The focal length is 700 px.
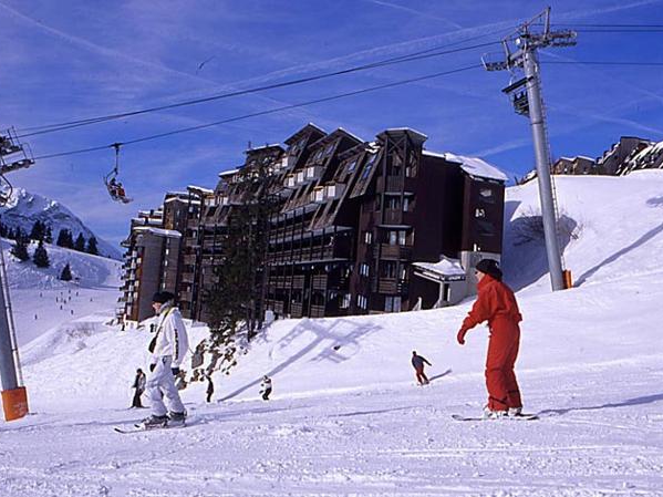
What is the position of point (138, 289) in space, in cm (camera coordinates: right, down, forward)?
(-2200, 468, 7970)

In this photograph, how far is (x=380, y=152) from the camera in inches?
1852

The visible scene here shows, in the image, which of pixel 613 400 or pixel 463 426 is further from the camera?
pixel 613 400

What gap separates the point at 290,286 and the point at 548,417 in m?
48.4

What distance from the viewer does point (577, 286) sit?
126 feet

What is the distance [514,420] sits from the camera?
7.82 meters

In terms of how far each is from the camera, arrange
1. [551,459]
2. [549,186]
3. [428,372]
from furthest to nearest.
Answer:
[549,186] > [428,372] > [551,459]

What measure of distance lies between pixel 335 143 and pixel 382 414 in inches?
1865

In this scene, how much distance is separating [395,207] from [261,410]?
35219 millimetres

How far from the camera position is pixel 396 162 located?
46620mm

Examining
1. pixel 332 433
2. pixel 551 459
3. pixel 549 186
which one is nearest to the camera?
pixel 551 459

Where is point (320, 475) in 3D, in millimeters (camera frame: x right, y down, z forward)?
(-87, 1776, 5446)

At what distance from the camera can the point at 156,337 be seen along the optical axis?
28.8ft

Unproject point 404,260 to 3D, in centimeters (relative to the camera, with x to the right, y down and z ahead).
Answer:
(473, 79, 4505)

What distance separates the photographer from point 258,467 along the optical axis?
230 inches

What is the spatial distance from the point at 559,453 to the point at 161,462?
11.5ft

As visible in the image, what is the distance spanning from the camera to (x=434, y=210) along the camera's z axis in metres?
46.8

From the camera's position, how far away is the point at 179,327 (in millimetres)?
8783

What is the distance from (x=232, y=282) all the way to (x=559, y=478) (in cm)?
4058

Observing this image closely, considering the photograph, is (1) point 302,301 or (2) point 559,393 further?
(1) point 302,301

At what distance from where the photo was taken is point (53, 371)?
165 ft

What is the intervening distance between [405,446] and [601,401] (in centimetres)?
447

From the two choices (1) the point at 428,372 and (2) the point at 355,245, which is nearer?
(1) the point at 428,372
